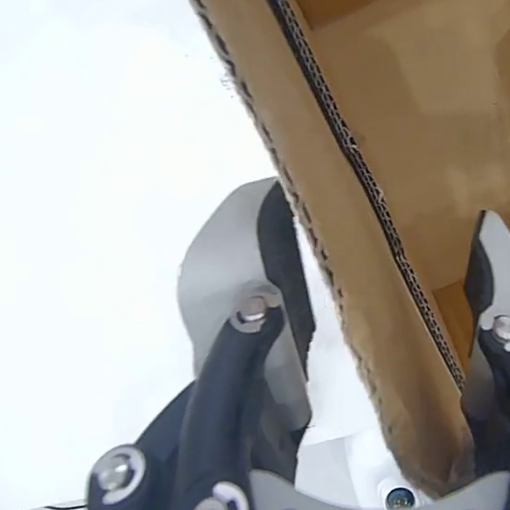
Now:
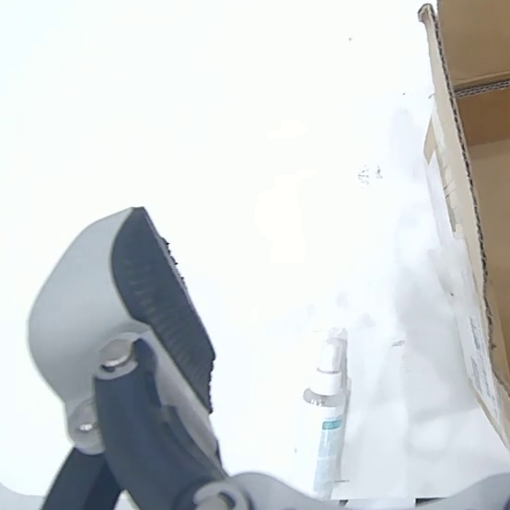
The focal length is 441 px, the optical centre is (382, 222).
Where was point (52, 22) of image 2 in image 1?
out of view
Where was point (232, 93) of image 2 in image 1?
[24, 11]
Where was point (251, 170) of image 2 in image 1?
[87, 111]
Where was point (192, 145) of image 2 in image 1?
[1, 98]
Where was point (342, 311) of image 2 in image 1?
hidden
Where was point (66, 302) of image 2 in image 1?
moved
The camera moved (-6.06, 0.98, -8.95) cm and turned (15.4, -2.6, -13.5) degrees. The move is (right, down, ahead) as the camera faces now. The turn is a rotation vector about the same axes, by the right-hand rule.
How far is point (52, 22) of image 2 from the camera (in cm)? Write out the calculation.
Match in image 1: out of view, so can't triangulate
Depth by eye ≈ 44.3 cm
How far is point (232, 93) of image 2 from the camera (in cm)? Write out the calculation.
Match in image 1: (24, 11)
Lens distortion: too large to triangulate
Depth by eye ≈ 43.9 cm
